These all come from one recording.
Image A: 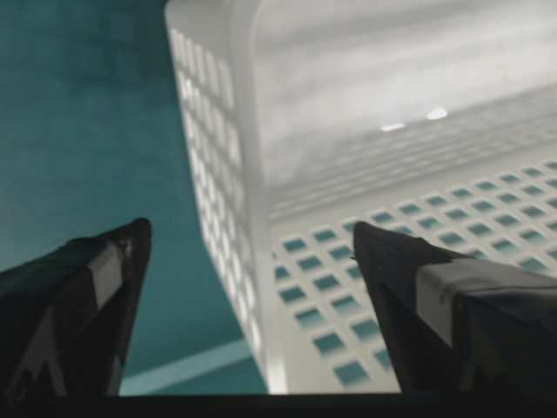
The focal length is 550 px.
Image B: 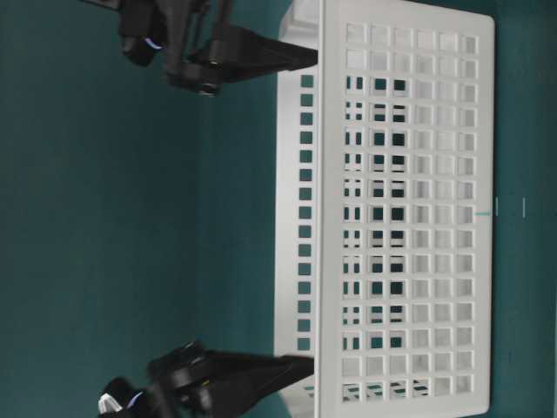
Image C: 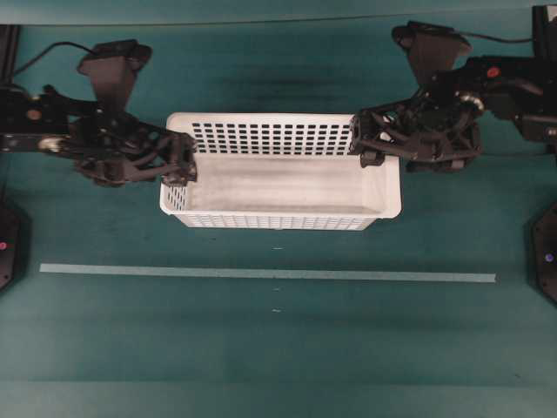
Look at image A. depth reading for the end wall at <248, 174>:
12.9 centimetres.
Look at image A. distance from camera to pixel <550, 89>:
30.6 centimetres.
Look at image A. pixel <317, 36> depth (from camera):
24.3 centimetres.
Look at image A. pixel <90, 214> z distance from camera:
24.0 centimetres.
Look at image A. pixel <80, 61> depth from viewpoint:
21.7 centimetres.
